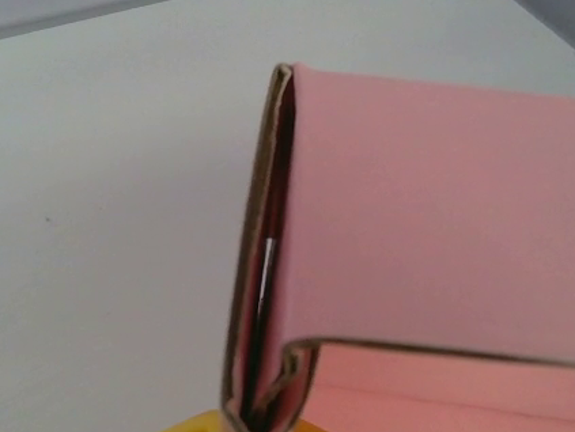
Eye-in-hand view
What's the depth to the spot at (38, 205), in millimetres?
314 millimetres

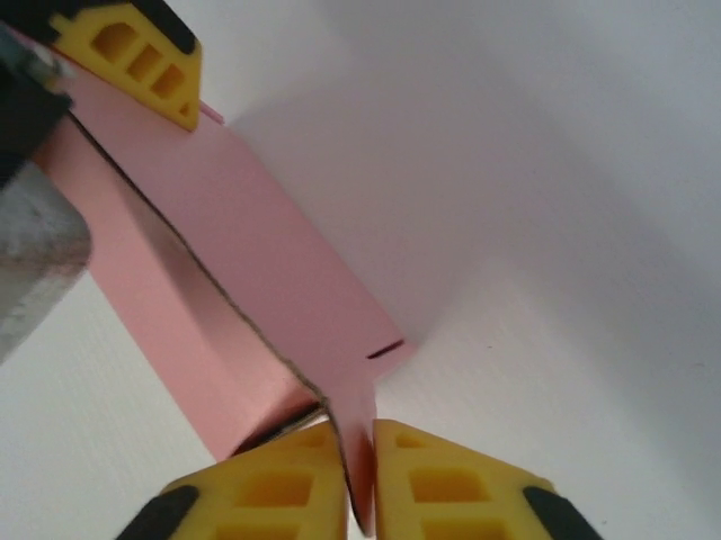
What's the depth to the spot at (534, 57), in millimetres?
194 millimetres

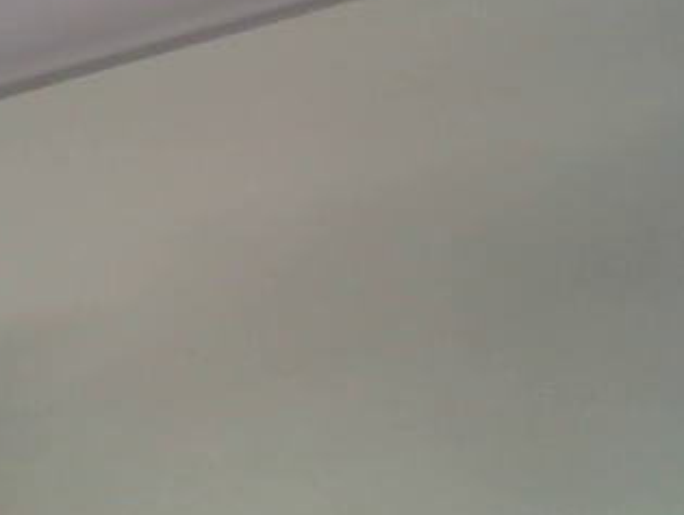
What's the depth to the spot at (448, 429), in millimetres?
357 millimetres

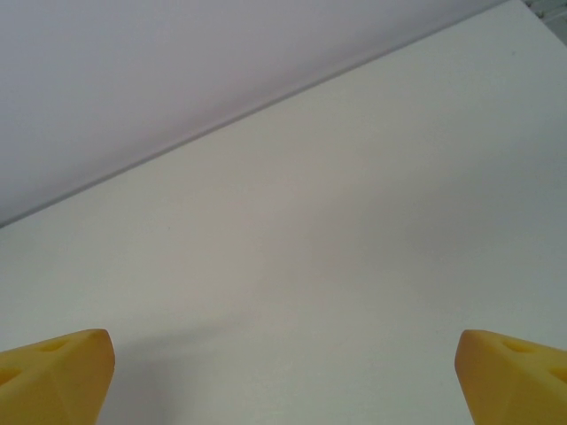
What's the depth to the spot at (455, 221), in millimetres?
300 millimetres

